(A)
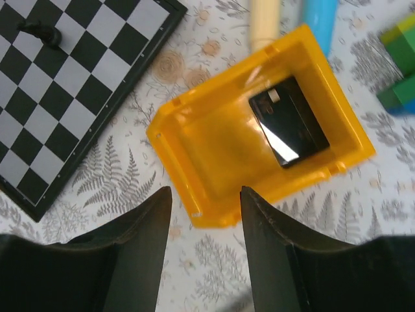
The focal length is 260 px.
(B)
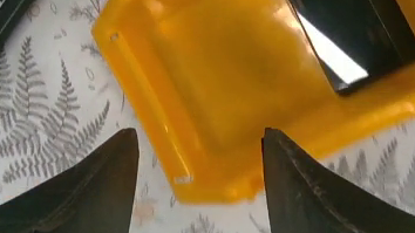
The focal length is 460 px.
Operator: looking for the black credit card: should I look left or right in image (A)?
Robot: Right
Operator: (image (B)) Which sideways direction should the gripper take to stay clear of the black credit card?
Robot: Left
